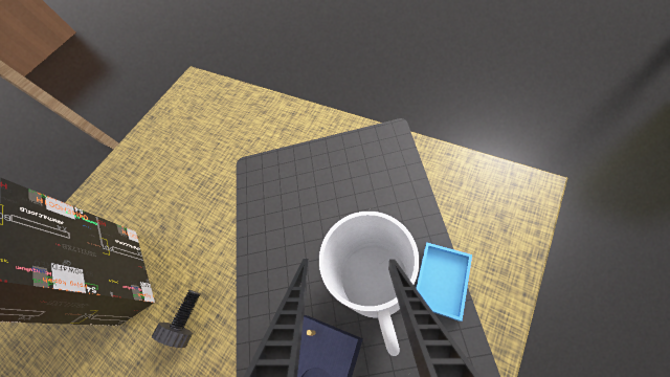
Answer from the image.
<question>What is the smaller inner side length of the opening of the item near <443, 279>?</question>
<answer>4 centimetres</answer>
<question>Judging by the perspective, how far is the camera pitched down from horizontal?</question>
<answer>61°</answer>
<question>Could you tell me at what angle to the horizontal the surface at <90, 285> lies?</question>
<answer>90°</answer>
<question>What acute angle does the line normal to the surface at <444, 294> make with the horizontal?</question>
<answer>90°</answer>
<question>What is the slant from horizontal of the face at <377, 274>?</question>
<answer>0°</answer>
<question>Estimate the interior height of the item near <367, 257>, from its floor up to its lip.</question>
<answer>10 centimetres</answer>
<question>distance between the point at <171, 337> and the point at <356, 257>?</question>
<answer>22 centimetres</answer>
